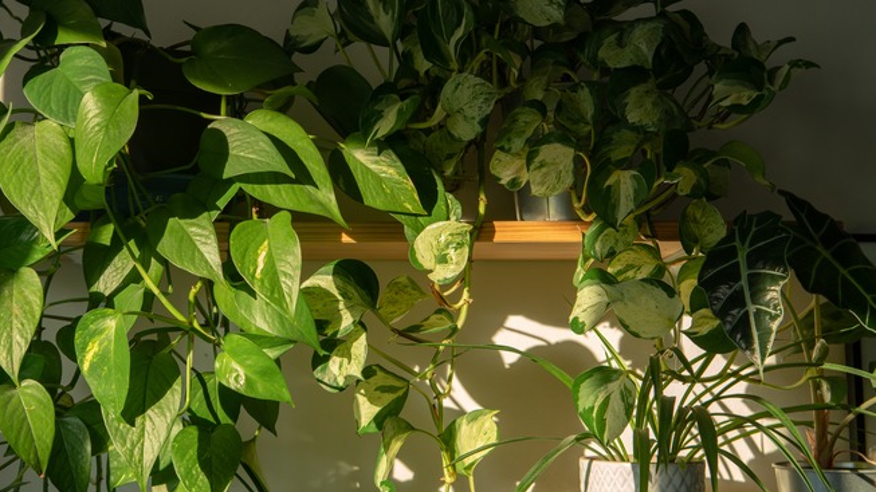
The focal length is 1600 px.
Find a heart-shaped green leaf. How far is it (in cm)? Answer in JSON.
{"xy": [35, 172], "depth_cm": 143.5}
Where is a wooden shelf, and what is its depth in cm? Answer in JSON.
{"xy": [395, 241], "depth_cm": 173.7}
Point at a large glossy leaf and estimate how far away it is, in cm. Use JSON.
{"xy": [749, 282], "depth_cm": 155.1}
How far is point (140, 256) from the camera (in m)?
1.542
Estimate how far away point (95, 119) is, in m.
1.429
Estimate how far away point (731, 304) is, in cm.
154.9
